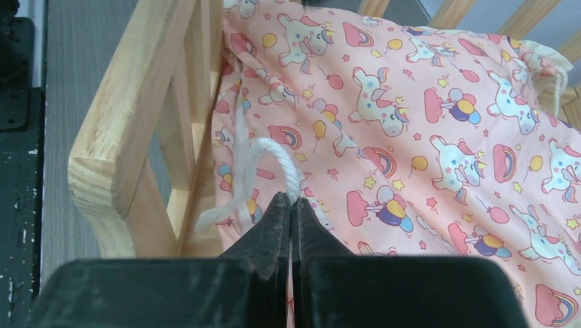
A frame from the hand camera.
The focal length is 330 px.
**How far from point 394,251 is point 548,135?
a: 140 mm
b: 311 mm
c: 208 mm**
c

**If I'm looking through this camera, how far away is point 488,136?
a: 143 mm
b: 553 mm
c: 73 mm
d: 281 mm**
d

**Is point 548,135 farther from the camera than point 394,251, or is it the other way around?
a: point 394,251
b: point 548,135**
b

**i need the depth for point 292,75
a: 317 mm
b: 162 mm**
a

